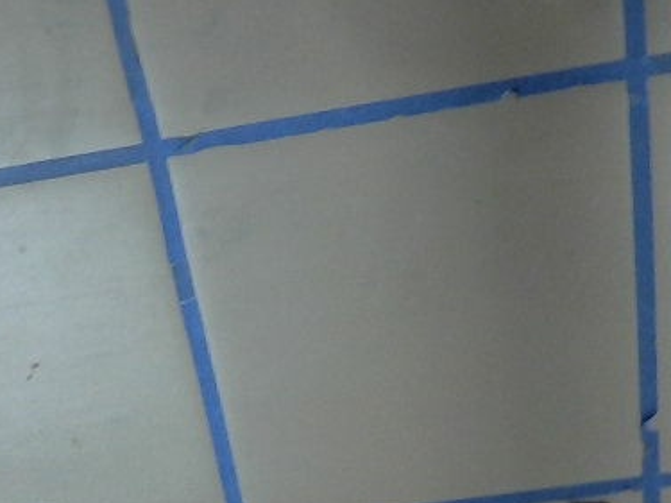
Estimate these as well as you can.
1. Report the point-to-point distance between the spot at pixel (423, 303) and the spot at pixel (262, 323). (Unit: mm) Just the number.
86
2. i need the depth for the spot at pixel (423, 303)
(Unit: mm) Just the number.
450
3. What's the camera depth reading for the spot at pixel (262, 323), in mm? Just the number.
449
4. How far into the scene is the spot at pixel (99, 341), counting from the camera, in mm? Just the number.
447
